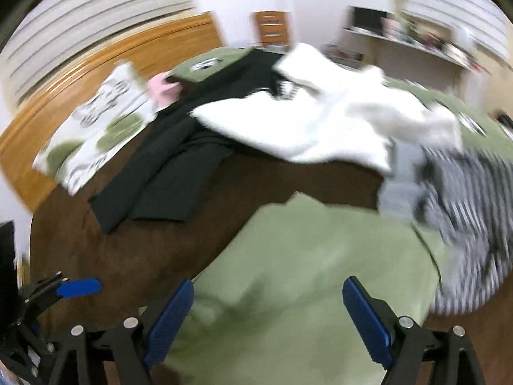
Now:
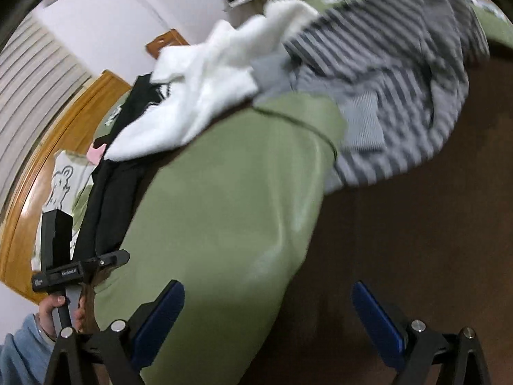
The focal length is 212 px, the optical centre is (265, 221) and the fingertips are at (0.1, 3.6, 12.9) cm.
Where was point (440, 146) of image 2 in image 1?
[477, 306]
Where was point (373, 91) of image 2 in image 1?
[464, 245]
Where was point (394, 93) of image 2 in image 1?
[472, 253]
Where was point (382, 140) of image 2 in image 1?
[455, 289]
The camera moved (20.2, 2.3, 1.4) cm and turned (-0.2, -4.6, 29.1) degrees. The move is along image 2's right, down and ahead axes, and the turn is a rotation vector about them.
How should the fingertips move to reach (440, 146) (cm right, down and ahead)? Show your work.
In image 1: (477, 306)
Lens distortion: too large to triangulate
Depth ≈ 14.4 cm
Right of the camera ≈ 17.0 cm
Down from the camera ≈ -7.3 cm
Offset = (right, down, depth) − fingertips = (17.0, -7.3, 14.4) − (0.1, 3.6, 12.9) = (16.9, -10.9, 1.5) cm
Between the fingers? no
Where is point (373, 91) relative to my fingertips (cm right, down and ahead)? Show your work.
In image 1: (464, 245)
Lens distortion: too large to triangulate
Depth ≈ 18.9 cm
Right of the camera ≈ 12.4 cm
Down from the camera ≈ -15.0 cm
Offset = (right, down, depth) − fingertips = (12.4, -15.0, 18.9) − (0.1, 3.6, 12.9) = (12.3, -18.6, 6.0) cm
Between the fingers? no
